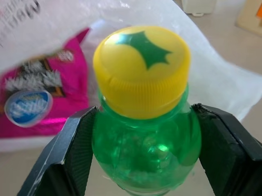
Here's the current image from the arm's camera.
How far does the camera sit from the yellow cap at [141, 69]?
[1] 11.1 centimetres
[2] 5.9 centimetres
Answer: [2] 5.9 centimetres
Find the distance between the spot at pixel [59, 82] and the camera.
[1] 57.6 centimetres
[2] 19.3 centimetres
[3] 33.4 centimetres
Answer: [2] 19.3 centimetres
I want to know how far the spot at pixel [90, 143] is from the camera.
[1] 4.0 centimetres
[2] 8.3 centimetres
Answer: [2] 8.3 centimetres
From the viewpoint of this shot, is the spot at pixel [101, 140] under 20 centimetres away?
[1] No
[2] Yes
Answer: [2] Yes
